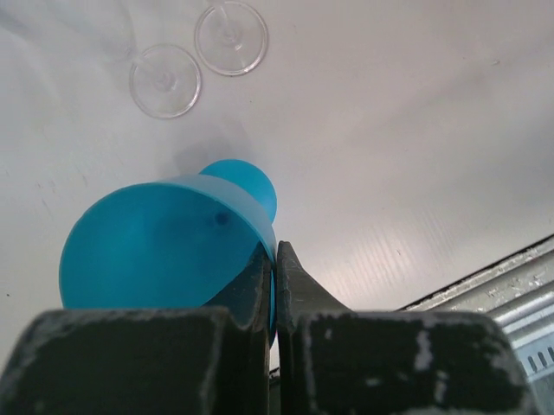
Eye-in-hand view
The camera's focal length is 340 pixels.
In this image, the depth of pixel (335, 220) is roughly 33 cm.
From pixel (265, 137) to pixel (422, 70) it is 16 cm.
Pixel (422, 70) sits 32 cm from the camera.
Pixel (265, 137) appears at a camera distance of 33 cm.
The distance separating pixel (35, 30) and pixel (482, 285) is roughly 51 cm.
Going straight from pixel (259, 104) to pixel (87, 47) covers 17 cm.
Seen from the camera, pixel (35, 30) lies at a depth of 32 cm.
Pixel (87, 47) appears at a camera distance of 32 cm.
